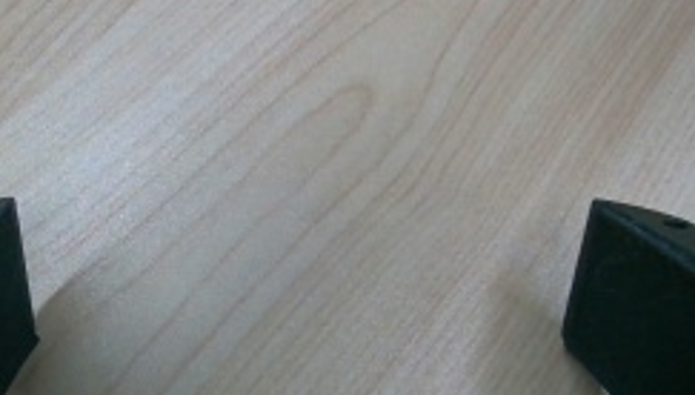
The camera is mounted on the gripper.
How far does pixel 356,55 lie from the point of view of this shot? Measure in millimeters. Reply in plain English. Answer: Pixel 356,55 is at a depth of 123 millimetres.
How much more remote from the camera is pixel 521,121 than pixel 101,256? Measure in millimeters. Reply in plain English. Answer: The extra depth of pixel 521,121 over pixel 101,256 is 24 millimetres.
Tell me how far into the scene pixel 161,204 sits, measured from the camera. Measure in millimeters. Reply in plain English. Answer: Pixel 161,204 has a depth from the camera of 103 millimetres.
